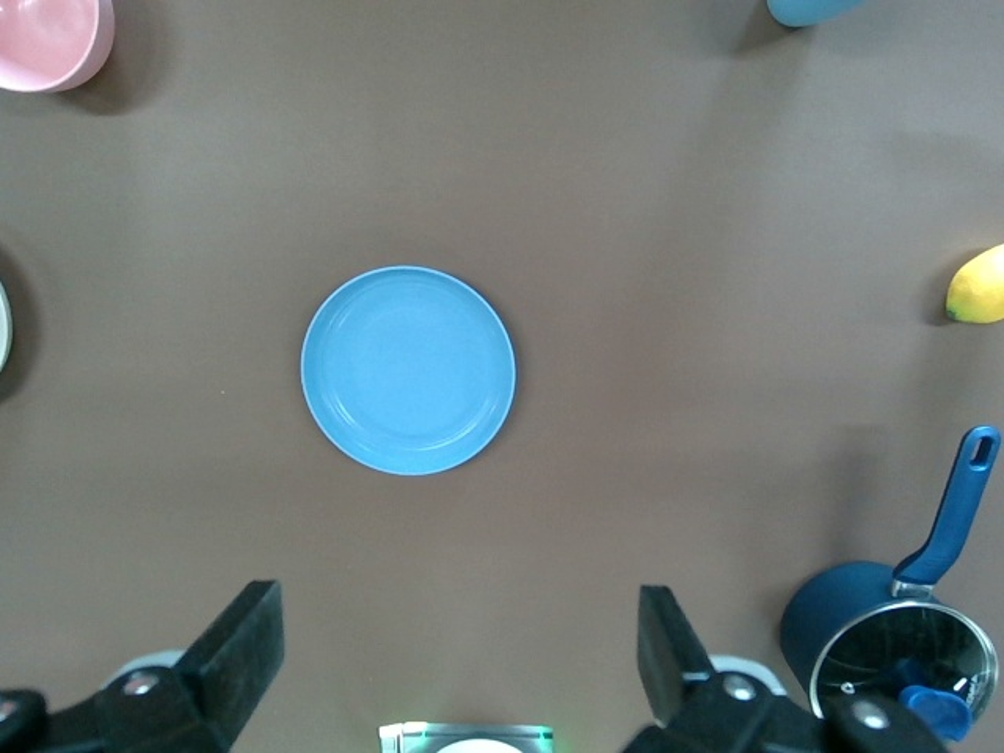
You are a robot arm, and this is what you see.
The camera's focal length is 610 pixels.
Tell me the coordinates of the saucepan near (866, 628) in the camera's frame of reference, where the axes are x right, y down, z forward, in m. (0.340, 0.235, 0.566)
